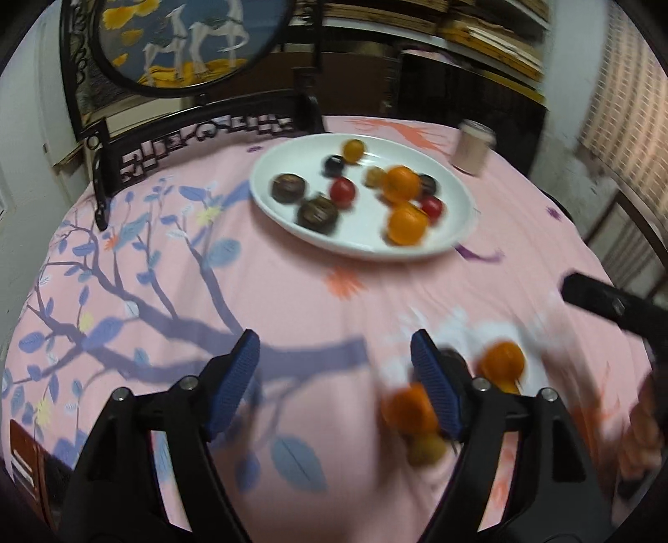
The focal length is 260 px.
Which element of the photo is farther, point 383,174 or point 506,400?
point 383,174

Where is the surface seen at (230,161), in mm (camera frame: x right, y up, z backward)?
(-157, 157, -345)

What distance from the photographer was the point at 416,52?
2.738 feet

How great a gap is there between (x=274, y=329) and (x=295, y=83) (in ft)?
1.266

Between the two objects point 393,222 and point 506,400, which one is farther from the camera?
point 393,222

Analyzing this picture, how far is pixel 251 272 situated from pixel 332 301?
7.3 centimetres

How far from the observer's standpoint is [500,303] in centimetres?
21.1

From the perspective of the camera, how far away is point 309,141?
0.335 meters

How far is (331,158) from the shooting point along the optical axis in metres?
0.298

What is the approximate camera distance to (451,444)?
0.128 m

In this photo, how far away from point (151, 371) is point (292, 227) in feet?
0.522

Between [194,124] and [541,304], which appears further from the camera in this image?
[194,124]

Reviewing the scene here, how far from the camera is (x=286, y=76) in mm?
843

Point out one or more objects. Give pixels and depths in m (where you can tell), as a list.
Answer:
- round deer screen [175, 37]
- drink can [474, 146]: 0.353 m
- white plate [459, 200]: 0.280 m

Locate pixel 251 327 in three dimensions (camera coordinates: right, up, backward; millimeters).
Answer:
(-60, -46, -177)

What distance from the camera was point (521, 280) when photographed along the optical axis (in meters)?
0.233

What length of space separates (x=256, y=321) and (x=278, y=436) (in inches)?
3.33

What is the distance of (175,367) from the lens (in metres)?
0.147
